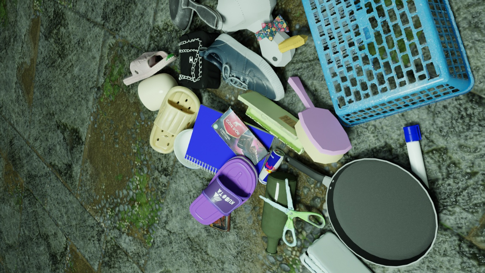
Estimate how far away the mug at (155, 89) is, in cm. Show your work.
Edge pixels: (169, 74), (145, 106)
Real span across the view ≈ 12.2 cm
Span in the image = sqrt((169 - 145)^2 + (106 - 74)^2) = 40 px
Focal length ≈ 350 px
Distance = focal length * real span / span in the image = 350 * 12.2 / 40 = 106.8 cm
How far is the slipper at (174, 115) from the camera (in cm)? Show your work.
Edge pixels: (188, 89), (160, 153)
Real span across the view ≈ 20.6 cm
Span in the image = sqrt((188 - 160)^2 + (153 - 89)^2) = 70 px
Distance = focal length * real span / span in the image = 350 * 20.6 / 70 = 103.0 cm
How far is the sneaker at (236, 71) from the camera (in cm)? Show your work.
Edge pixels: (201, 47), (280, 99)
Real span across the view ≈ 22.7 cm
Span in the image = sqrt((280 - 201)^2 + (99 - 47)^2) = 95 px
Distance = focal length * real span / span in the image = 350 * 22.7 / 95 = 83.6 cm
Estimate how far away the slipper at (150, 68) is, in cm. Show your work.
Edge pixels: (126, 85), (172, 53)
Real span across the view ≈ 17.3 cm
Span in the image = sqrt((172 - 126)^2 + (85 - 53)^2) = 56 px
Distance = focal length * real span / span in the image = 350 * 17.3 / 56 = 108.1 cm
